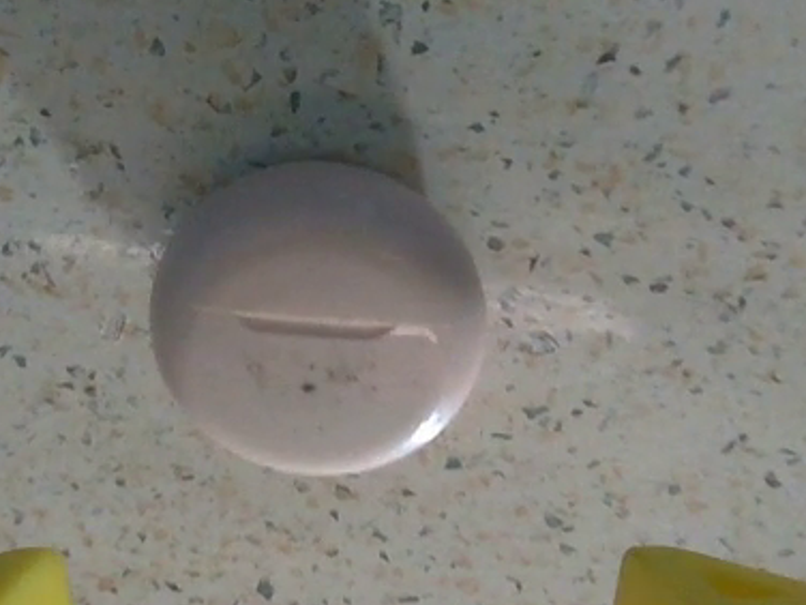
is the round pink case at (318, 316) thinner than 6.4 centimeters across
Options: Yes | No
Yes
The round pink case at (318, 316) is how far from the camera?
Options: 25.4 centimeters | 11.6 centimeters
11.6 centimeters
